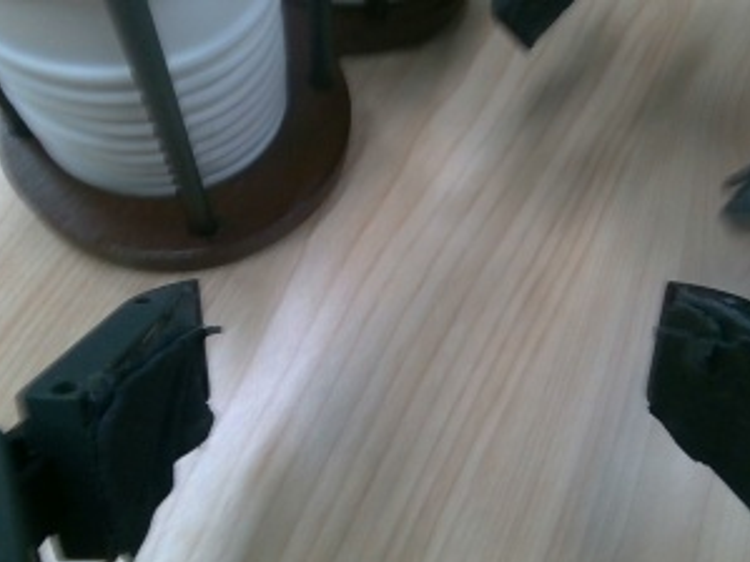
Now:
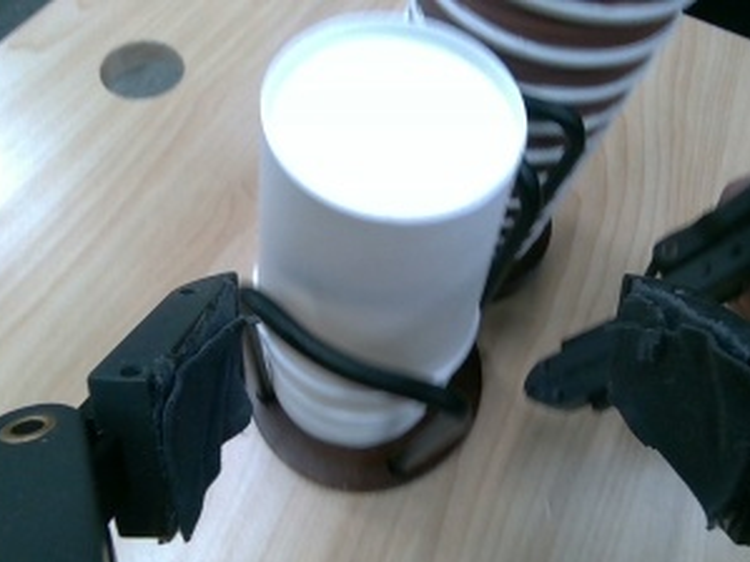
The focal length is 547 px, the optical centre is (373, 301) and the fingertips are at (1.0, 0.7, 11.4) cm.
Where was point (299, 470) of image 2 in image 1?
[61, 229]
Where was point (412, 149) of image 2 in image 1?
out of view
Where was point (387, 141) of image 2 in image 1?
out of view
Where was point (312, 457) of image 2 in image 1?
[74, 212]
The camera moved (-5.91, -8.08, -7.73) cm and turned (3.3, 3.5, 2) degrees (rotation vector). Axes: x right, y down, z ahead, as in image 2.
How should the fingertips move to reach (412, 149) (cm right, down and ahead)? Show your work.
Match in image 1: out of view, so can't triangulate
Depth ≈ 12.5 cm
Right of the camera = (x - centre x) * depth / focal length = (412 - 373) * 12.5 / 547 = 0.9 cm
Down from the camera = (y - centre y) * depth / focal length = (149 - 301) * 12.5 / 547 = -3.5 cm
Offset = (right, down, depth) - fingertips = (0.9, -3.5, 12.5) - (1.0, 0.7, 11.4) = (-0.1, -4.2, 1.1) cm
If I closed now, would that point be between the fingertips? no
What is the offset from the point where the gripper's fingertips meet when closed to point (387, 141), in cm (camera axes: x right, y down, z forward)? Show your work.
Match in image 1: out of view, so can't triangulate
Depth ≈ 12.5 cm
Right of the camera = (x - centre x) * depth / focal length = (387 - 373) * 12.5 / 547 = 0.3 cm
Down from the camera = (y - centre y) * depth / focal length = (141 - 301) * 12.5 / 547 = -3.7 cm
Offset = (right, down, depth) - fingertips = (0.3, -3.7, 12.5) - (1.0, 0.7, 11.4) = (-0.7, -4.4, 1.1) cm
If I closed now, would that point be between the fingertips? no
